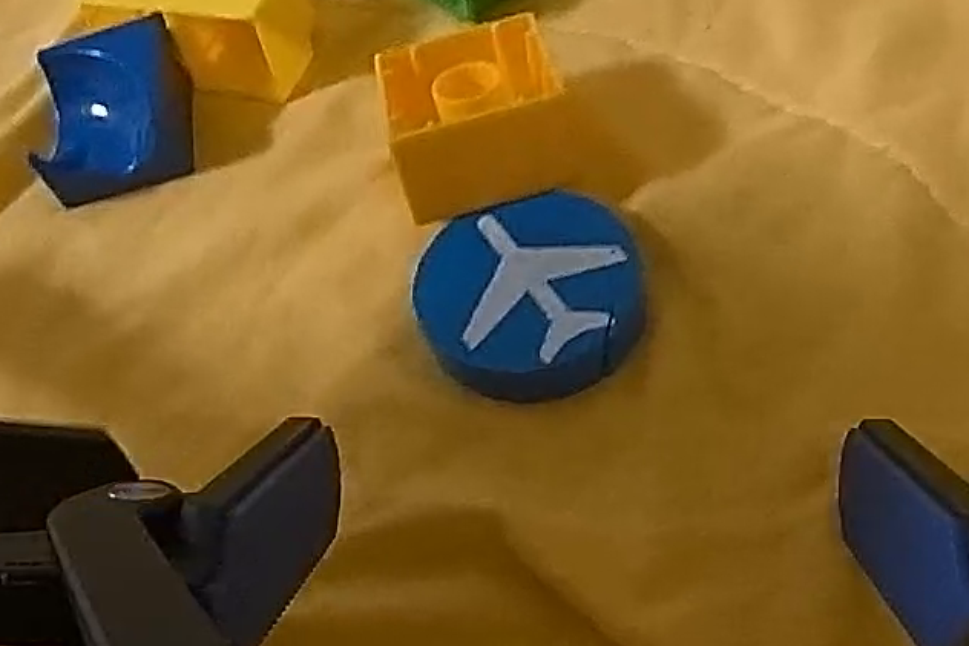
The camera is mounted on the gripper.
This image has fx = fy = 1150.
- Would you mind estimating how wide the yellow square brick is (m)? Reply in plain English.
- The yellow square brick measures 0.031 metres across.
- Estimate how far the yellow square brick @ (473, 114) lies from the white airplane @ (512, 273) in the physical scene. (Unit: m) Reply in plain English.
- The direct distance between the white airplane and the yellow square brick works out to 0.029 metres.
